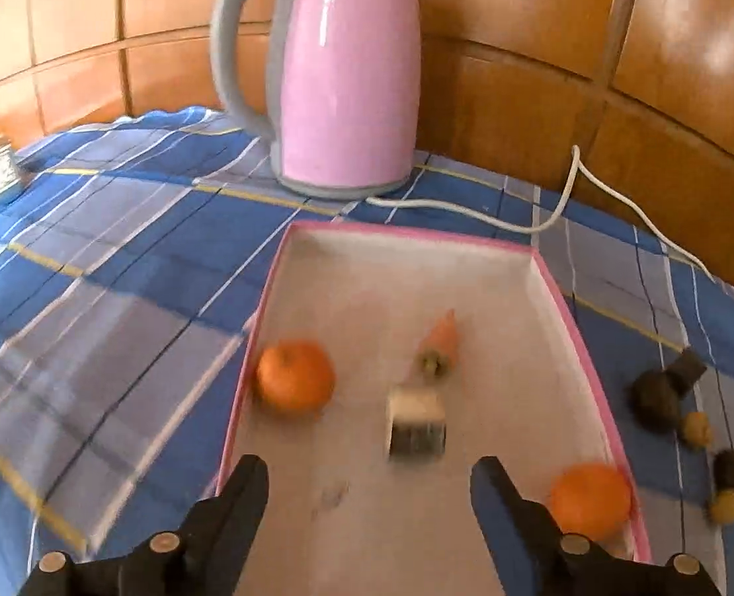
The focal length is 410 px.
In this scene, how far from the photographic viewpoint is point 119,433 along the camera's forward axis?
0.578 feet

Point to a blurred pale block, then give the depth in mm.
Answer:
[416,427], 165 mm

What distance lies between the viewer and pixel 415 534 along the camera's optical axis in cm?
15.5

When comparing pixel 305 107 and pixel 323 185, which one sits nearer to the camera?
pixel 305 107

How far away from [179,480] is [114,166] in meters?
0.46

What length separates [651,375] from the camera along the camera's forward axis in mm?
225

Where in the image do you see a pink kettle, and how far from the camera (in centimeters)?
(345, 73), 30.2 centimeters

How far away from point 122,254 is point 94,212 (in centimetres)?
11.5

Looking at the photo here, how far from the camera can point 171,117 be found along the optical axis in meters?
0.58

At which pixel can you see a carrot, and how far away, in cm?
[441, 344], 23.4 cm

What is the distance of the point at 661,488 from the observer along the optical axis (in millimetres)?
181

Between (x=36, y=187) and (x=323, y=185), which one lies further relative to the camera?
(x=36, y=187)

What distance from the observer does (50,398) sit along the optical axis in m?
0.18

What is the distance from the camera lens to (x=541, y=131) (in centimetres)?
44.0

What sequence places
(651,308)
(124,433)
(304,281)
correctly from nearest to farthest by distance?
(124,433) → (304,281) → (651,308)

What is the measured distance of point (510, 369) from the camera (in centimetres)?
23.4

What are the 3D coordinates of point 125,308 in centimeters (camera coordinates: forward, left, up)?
(24.9, 16.9, -0.3)

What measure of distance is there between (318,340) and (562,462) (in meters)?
0.15

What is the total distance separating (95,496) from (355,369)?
157 mm

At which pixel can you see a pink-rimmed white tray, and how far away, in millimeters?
[503, 368], 233 millimeters

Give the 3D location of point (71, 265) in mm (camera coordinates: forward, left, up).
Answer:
(286, 257, 38)
